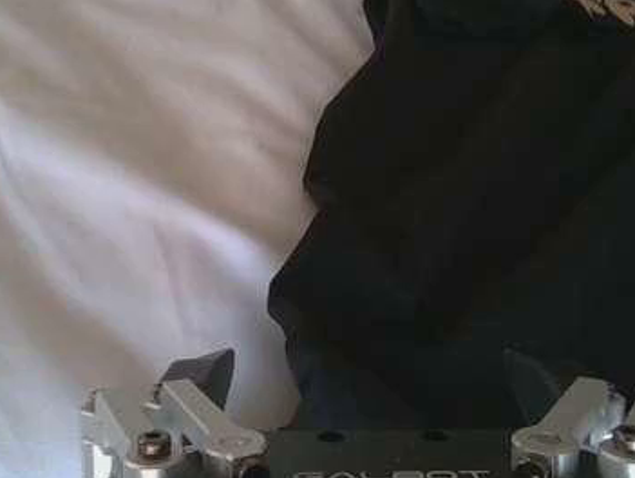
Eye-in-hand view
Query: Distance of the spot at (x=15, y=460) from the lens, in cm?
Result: Maybe 20.4 cm.
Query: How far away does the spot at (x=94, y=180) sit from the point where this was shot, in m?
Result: Looks like 0.279 m.
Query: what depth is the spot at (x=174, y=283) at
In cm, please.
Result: That's 25.9 cm.
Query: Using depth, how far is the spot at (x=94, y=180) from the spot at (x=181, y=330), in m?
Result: Estimated: 0.075 m.
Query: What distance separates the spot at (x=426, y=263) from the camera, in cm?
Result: Roughly 29.0 cm.
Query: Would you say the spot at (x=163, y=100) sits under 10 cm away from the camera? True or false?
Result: False.
